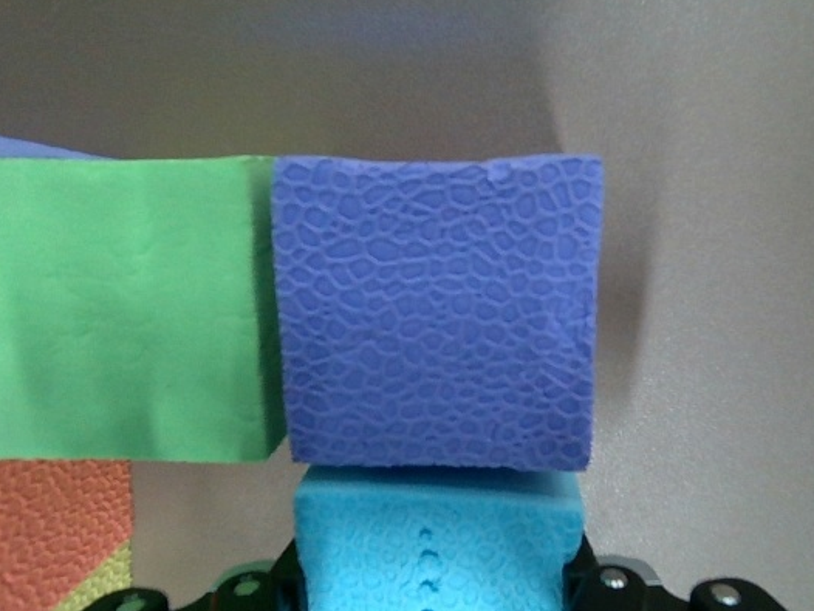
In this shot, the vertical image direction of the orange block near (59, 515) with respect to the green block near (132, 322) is down.
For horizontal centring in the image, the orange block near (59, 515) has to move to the right.
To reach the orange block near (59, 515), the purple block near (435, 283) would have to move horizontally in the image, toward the left.
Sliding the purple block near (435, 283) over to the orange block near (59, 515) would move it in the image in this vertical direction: down.
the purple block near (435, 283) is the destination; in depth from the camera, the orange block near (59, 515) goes closer
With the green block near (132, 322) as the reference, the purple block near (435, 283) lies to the right in the picture.
